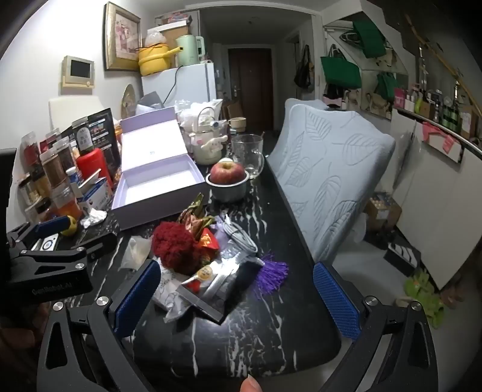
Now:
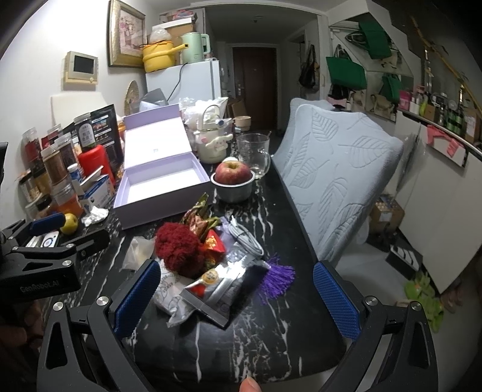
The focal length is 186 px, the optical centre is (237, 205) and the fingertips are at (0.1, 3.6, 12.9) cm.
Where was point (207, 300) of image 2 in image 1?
[203, 295]
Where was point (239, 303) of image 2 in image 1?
[235, 299]
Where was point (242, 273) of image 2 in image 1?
[235, 269]
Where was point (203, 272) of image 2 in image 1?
[199, 268]
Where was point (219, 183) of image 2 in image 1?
[213, 184]
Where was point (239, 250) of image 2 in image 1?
[233, 247]
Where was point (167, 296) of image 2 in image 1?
[164, 292]
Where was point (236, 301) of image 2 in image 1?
[231, 296]
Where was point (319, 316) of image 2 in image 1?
[315, 310]
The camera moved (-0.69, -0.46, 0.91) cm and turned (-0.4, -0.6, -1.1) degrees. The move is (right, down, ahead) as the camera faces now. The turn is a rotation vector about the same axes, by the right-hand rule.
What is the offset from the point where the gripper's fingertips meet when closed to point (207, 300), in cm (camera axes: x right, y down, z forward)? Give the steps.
Match in image 1: (203, 295)
Lens distortion: too large to triangulate
Estimated depth ≈ 20.3 cm
Right of the camera ≈ -3.6 cm
Down from the camera ≈ 11.5 cm
From the fingertips = (right, down, depth) - fingertips = (-3.6, 11.5, 20.3) - (0.1, 3.6, 12.9) = (-3.7, 7.9, 7.4) cm
Between the fingers? no
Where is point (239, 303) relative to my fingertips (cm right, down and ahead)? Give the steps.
Match in image 1: (235, 299)
Lens distortion: too large to triangulate
Estimated depth ≈ 22.7 cm
Right of the camera ≈ 0.4 cm
Down from the camera ≈ 13.3 cm
From the fingertips = (right, down, depth) - fingertips = (0.4, 13.3, 22.7) - (0.1, 3.6, 12.9) = (0.3, 9.7, 9.8) cm
Between the fingers? no
